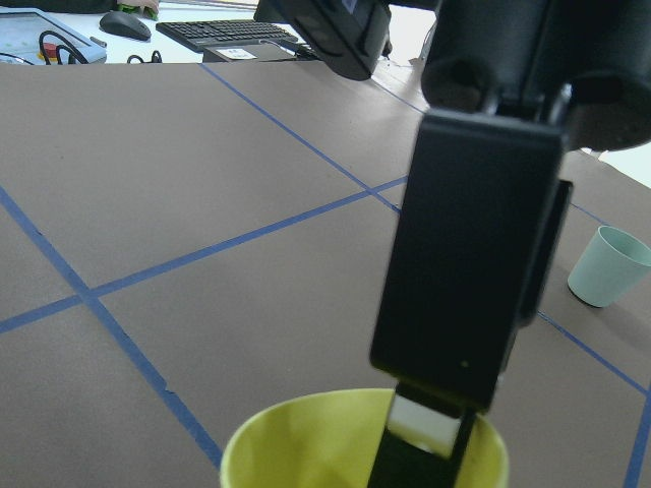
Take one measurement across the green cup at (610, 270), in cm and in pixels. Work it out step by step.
Physical size: about 10.0 cm
Endpoints: (590, 304), (631, 236)
Size in pixels = sqrt((631 - 590)^2 + (304 - 236)^2) = 79 px
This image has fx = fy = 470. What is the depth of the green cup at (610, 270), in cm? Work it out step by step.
Depth = focal length * physical size / size in pixels = 470 * 10.0 / 79 = 59.5 cm
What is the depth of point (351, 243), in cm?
53.9
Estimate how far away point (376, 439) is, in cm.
16.7
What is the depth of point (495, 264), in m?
0.096
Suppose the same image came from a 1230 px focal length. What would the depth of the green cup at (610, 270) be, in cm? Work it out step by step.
Depth = focal length * physical size / size in pixels = 1230 * 10.0 / 79 = 155.7 cm
